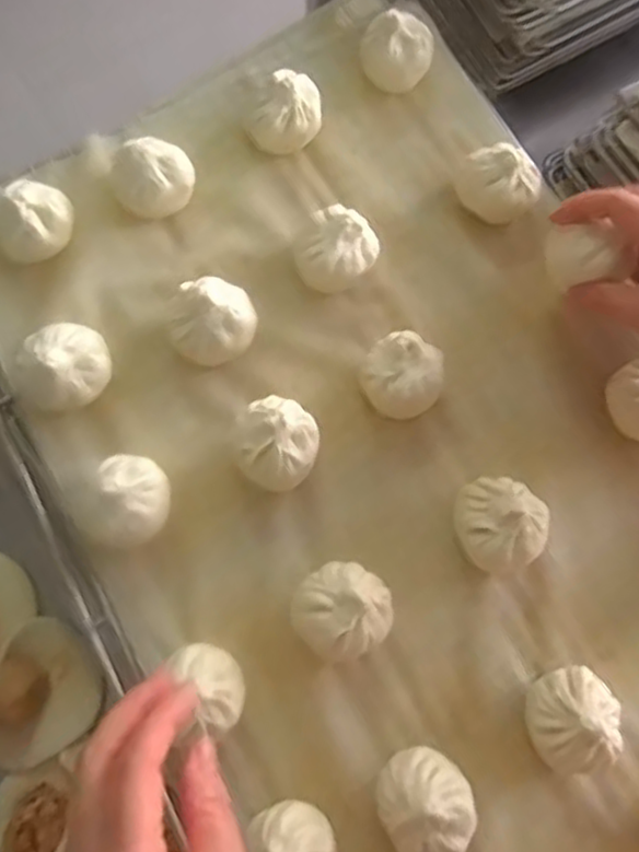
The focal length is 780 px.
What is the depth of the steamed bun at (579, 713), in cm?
43.6
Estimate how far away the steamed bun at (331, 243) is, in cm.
51.5
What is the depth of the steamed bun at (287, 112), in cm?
53.5
